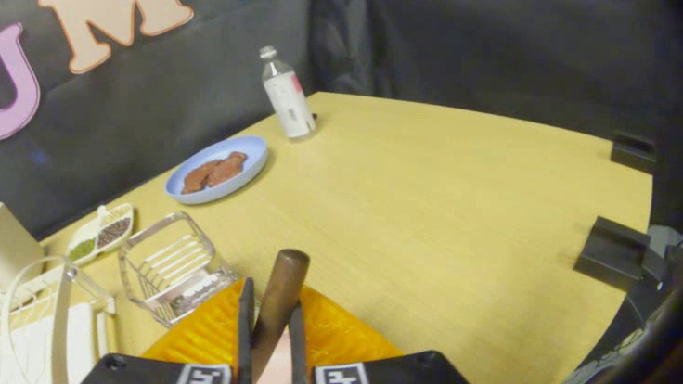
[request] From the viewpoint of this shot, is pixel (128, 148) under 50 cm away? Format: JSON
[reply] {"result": false}
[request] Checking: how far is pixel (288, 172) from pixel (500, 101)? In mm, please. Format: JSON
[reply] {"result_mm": 757}
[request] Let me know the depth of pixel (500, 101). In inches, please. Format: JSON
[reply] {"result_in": 33.0}
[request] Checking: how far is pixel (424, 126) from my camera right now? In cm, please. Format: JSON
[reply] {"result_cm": 49.6}
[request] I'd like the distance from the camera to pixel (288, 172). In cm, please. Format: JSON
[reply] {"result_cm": 48.3}
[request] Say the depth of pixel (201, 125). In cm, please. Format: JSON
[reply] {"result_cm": 75.9}
